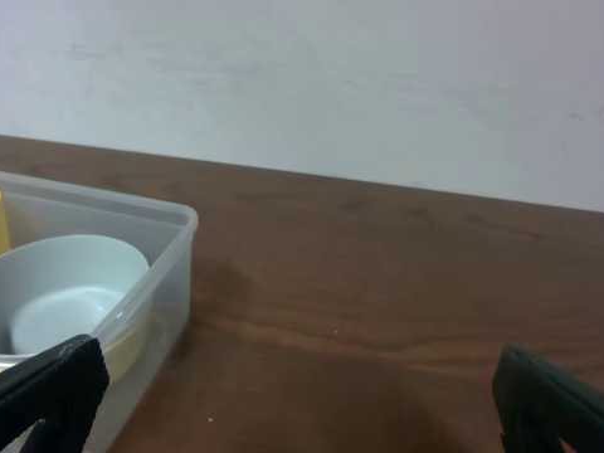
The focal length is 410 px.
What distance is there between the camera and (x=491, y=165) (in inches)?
22.42

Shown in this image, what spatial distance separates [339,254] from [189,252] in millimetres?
192

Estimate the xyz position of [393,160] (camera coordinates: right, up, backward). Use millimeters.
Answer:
(130, 94, -584)

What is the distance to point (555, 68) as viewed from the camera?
500 mm

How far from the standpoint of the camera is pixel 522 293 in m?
0.41

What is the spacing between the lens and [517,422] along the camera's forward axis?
8.6 centimetres

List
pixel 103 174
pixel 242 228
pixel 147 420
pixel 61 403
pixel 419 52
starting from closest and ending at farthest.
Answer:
pixel 61 403, pixel 147 420, pixel 242 228, pixel 419 52, pixel 103 174

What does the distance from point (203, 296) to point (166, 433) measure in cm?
13.1

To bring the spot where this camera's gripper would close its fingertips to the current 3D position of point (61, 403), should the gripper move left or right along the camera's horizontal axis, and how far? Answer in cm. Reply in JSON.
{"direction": "left", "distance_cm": 4.6}

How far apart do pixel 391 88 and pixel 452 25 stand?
0.10m

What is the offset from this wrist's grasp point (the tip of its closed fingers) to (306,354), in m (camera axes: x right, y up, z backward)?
(0.006, -0.065, -0.224)

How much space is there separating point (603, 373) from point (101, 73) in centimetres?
67.9

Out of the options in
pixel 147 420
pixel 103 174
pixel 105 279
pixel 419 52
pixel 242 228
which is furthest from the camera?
pixel 103 174

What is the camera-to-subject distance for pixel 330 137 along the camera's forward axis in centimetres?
58.1

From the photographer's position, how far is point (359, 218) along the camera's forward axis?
0.51 meters

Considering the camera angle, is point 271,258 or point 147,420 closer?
point 147,420

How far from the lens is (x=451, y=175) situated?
58.4 cm

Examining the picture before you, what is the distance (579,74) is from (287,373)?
0.50m

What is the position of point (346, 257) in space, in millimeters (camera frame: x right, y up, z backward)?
(47, -33, -436)

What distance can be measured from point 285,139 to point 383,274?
271mm

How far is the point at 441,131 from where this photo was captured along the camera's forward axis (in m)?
0.55

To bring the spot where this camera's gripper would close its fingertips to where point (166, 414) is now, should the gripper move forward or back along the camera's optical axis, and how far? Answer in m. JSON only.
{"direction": "forward", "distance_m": 0.169}

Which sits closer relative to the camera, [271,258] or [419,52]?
[271,258]

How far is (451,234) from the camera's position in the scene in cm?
49.7

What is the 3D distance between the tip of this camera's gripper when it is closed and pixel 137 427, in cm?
21.1

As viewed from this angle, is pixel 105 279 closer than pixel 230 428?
No

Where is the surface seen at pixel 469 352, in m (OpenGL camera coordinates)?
(0.137, -0.103, -0.334)
